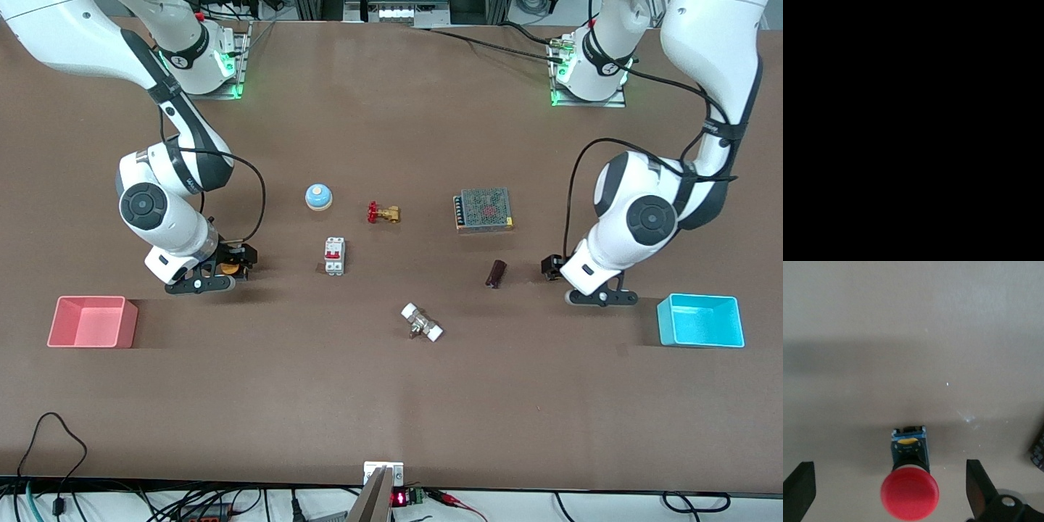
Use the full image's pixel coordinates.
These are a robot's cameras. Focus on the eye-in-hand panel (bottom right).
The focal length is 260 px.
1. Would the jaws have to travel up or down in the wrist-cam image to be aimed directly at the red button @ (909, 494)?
Down.
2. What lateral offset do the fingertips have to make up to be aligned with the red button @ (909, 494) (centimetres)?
1.1 cm to the right.
